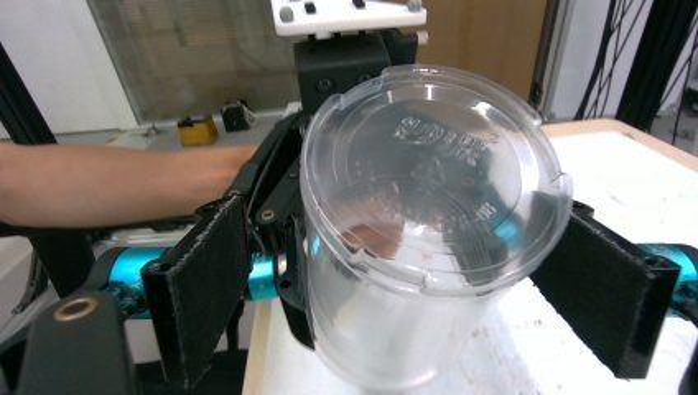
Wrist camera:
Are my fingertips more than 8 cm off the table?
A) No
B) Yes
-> B
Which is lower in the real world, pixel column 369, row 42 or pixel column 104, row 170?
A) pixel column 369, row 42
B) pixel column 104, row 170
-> B
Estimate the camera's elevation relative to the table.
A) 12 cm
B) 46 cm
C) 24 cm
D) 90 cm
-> C
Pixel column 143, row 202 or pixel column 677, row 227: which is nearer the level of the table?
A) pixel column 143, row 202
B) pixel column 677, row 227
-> B
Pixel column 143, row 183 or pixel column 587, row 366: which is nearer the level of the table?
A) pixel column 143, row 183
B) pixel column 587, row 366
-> B
